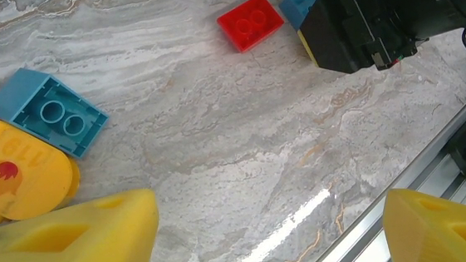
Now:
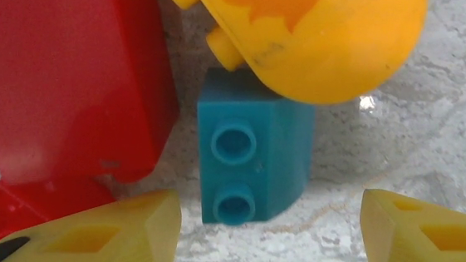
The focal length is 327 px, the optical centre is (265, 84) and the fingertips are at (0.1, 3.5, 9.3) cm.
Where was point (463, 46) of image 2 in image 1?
[137, 164]
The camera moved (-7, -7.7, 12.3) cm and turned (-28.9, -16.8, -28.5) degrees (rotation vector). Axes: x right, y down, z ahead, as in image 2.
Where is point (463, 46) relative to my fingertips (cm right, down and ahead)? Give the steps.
Same point in image 1: (137, 164)
Lens distortion: small
With the camera's turn undone = (137, 164) rotated by (28.9, 16.8, 28.5) degrees = (253, -45)
Shift in x = 253 − 463 = -210 px
Pixels from centre = 253 − 265 = -12 px
Depth = (focal length × move right − pixels from centre × move ahead) / shift = (327 × (-7) − (-12) × 12.3) / (-210) = (-2289 − (-147.6)) / (-210) = -2141.4 / (-210) = 10.2 cm
Right of the camera = (x − centre x) × depth / focal length = (463 − 265) × 10.2 / 327 = 6.2 cm
Down from the camera = (y − centre y) × depth / focal length = (46 − 84) × 10.2 / 327 = -1.2 cm
From the fingertips = (right, down, depth) − fingertips = (6.2, -1.2, 10.2) − (0.1, 3.5, 9.3) = (6.1, -4.7, 0.9) cm
Between the fingers? no
